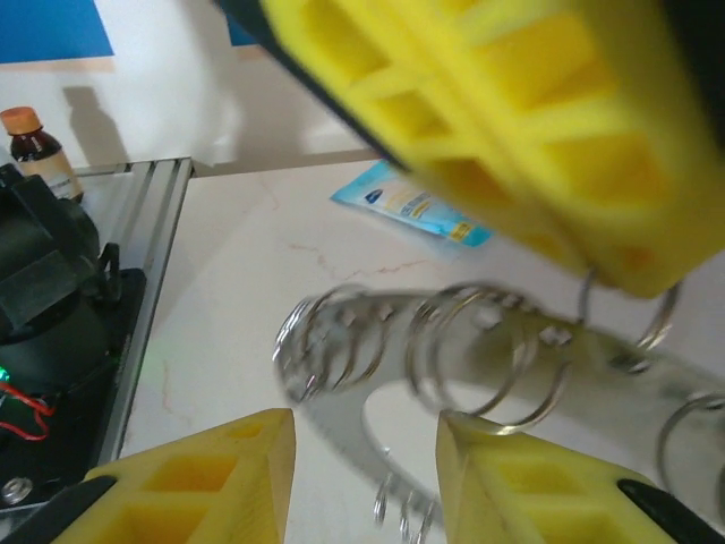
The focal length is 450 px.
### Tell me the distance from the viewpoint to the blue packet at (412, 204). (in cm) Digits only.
44.2

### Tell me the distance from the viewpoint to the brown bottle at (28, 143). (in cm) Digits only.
42.1

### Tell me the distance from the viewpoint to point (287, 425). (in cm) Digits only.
8.6

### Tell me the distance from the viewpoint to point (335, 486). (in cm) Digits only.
25.7

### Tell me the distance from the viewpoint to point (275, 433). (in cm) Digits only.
7.8

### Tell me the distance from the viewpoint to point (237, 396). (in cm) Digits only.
30.4

